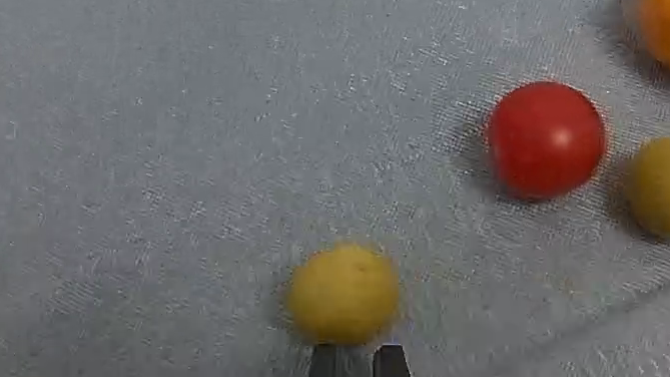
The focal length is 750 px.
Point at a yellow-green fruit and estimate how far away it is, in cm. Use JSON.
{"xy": [346, 288], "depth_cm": 17.0}
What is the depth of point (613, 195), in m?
0.19
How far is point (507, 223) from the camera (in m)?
0.19
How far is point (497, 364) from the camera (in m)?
0.17
